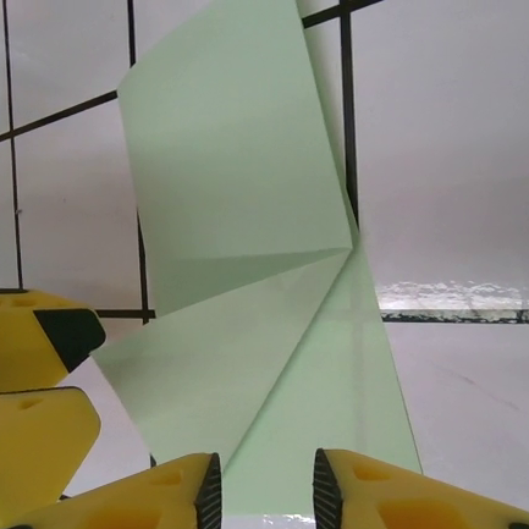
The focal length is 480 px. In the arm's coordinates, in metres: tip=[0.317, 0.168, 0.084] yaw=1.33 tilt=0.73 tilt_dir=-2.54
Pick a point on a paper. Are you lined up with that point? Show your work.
Paper: pixel (262, 367)
Going straight down, the gripper lands at: (395, 403)
Offset right in the picture ≈ -0.051 m
Offset up in the picture ≈ 0.009 m
Picture right, in the arm's axes = (cos(yaw), sin(yaw)) = (cos(1.33), sin(1.33)) = (0.238, 0.971)
Picture up, in the arm's axes = (-sin(yaw), cos(yaw)) = (-0.971, 0.238)
Move = offset right × picture right + offset up × picture up = -0.051 × (0.238, 0.971) + 0.009 × (-0.971, 0.238) = (-0.021, -0.047) m
New position = tip + move = (0.317, 0.168) + (-0.021, -0.047) = (0.296, 0.121) m
Distance to move = √((-0.021)² + (-0.047)²) = 0.051 m
Lined up (within 0.02 m)? 0.051 ≥ 0.02, so no
